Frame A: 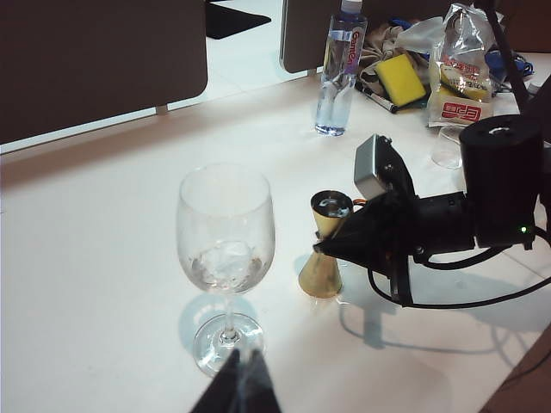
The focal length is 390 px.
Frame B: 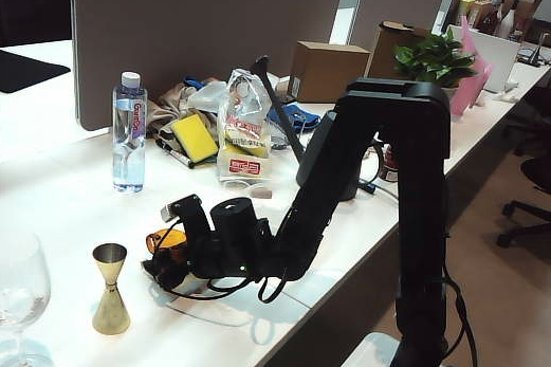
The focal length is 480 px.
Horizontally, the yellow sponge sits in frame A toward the right.
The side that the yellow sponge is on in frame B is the left.
